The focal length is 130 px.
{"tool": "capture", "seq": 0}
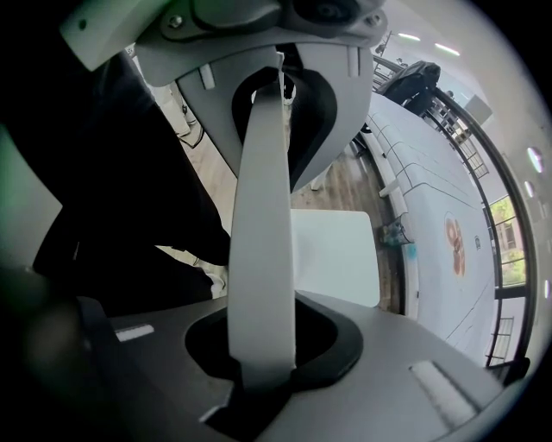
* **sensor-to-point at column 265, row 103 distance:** 3 inches
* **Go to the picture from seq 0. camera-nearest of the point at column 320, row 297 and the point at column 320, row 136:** The point at column 320, row 136
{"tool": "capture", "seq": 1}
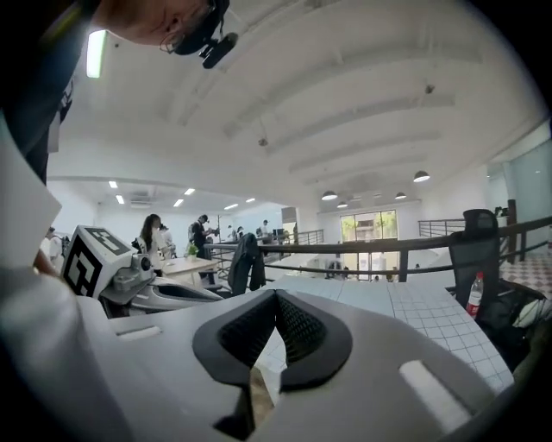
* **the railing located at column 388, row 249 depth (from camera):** 32 inches
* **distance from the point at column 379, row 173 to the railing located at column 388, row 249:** 188 inches
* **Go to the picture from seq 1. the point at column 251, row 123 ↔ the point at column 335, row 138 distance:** 85 inches
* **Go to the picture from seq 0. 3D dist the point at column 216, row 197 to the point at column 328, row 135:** 41 inches
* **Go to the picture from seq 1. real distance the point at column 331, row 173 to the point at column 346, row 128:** 79 inches
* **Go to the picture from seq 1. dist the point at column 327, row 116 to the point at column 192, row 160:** 117 inches
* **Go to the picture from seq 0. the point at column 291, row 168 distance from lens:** 4 inches
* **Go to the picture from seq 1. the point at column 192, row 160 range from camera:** 87 inches
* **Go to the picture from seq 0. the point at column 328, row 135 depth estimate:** 3 inches
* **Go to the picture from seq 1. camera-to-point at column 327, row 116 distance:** 89 inches
